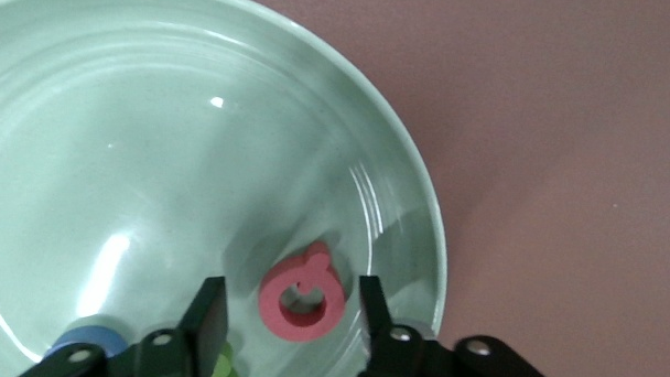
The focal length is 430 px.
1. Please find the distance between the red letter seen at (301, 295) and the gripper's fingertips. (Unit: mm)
4 millimeters
